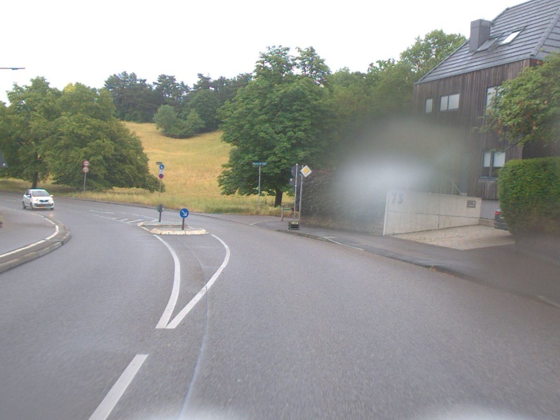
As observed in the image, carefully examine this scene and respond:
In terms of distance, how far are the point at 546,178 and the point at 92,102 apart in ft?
234

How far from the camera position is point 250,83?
5775 cm

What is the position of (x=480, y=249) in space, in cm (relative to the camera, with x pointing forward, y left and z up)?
(2292, -678, -127)

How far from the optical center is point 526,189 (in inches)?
673

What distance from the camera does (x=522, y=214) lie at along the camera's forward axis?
58.1 feet

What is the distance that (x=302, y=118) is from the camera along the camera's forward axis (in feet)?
181

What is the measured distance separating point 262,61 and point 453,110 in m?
27.9

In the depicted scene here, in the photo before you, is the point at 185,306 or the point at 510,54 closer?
the point at 185,306

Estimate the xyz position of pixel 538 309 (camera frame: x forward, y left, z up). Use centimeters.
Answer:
(1043, -399, -147)

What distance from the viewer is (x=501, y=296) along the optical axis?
39.2 feet

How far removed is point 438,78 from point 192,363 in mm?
32294

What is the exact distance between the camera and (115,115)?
80876mm

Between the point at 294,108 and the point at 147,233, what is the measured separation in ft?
86.3

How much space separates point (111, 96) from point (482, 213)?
58429 millimetres

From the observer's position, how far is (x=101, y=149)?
7645 centimetres

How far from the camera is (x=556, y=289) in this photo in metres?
12.1

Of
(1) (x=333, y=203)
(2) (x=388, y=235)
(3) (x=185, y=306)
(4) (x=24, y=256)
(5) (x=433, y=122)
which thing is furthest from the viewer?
(5) (x=433, y=122)

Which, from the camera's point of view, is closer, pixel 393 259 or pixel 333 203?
pixel 393 259

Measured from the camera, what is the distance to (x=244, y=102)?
58585 mm

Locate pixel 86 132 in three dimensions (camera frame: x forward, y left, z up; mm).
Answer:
(76384, 20944, 8021)

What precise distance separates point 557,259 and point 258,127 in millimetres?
39736

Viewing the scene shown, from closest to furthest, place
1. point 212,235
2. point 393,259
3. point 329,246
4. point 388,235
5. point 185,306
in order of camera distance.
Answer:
point 185,306 < point 393,259 < point 329,246 < point 388,235 < point 212,235

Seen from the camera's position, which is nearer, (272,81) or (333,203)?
(333,203)
